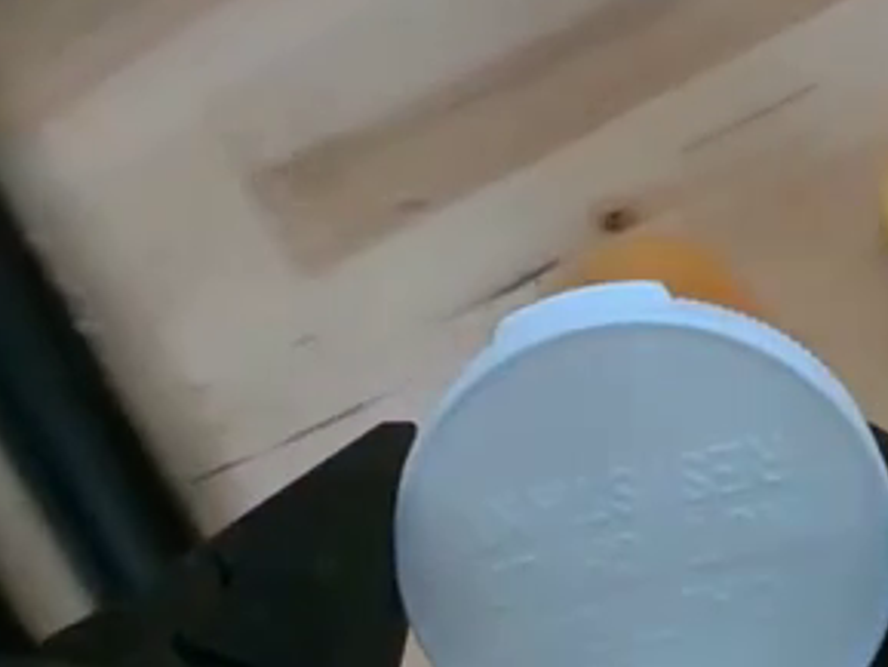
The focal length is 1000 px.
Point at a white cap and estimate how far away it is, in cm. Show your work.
Location: (652, 539)
Endpoints: (411, 451), (885, 622)
Size in pixels = sqrt((885 - 411)**2 + (622 - 451)**2) = 504 px
Real size ~ 4.5 cm
Distance from the camera = focal length * real size / size in pixels = 1000 * 4.5 / 504 = 8.9 cm
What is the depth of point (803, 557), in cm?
9.1
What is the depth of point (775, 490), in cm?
9.2
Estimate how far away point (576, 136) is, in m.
0.201
